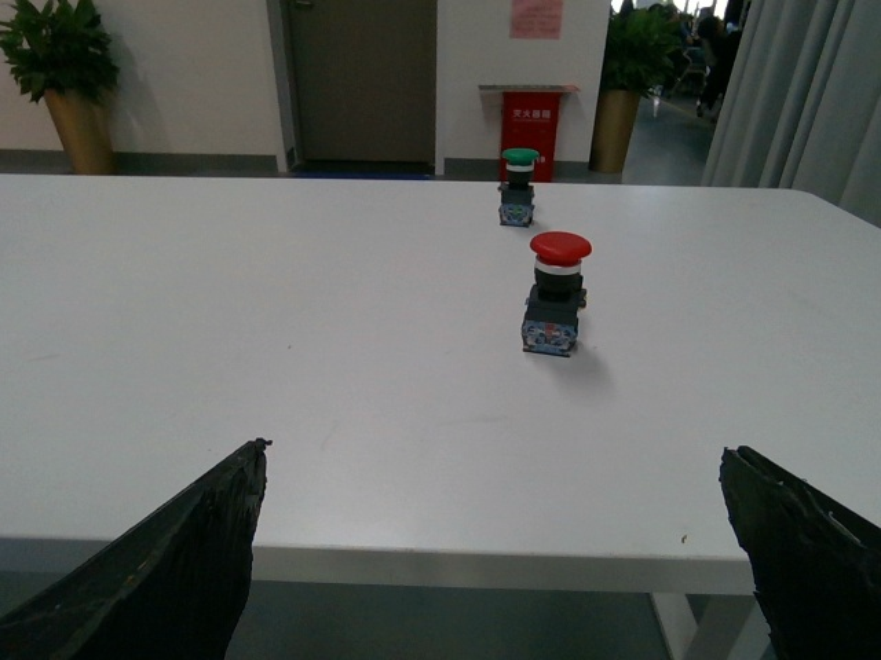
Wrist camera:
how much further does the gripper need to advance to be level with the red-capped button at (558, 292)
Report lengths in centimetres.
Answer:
23.5 centimetres.
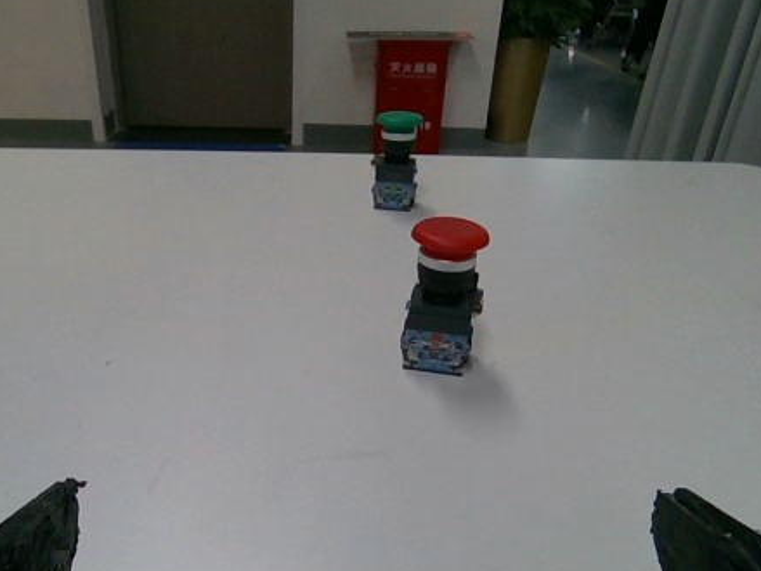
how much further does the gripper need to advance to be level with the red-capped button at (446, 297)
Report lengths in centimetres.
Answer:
23.7 centimetres.
